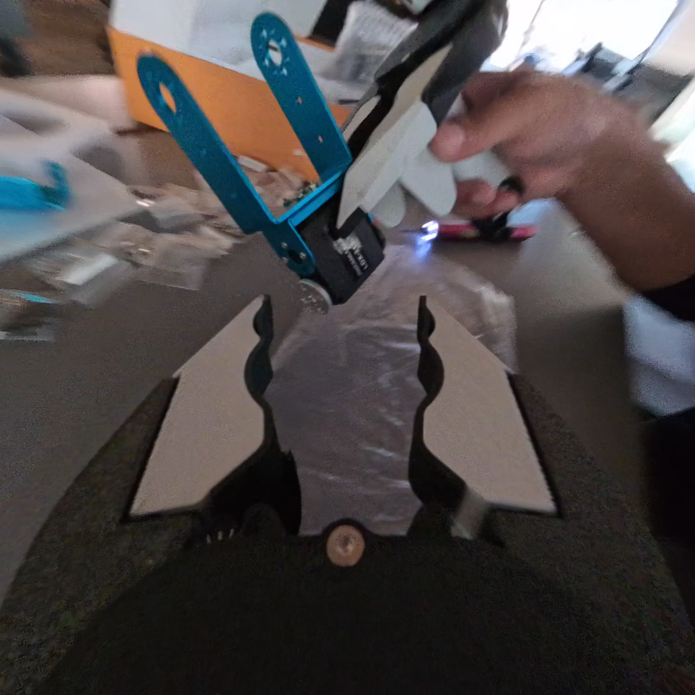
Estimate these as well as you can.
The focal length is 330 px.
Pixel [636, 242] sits 25.2 cm from the camera.
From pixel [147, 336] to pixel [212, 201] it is 17.0 cm.
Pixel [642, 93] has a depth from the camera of 145.5 cm.
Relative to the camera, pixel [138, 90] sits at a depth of 36.5 cm.
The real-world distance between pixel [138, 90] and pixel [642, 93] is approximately 211.5 cm.
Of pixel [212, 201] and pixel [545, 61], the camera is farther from pixel [545, 61].
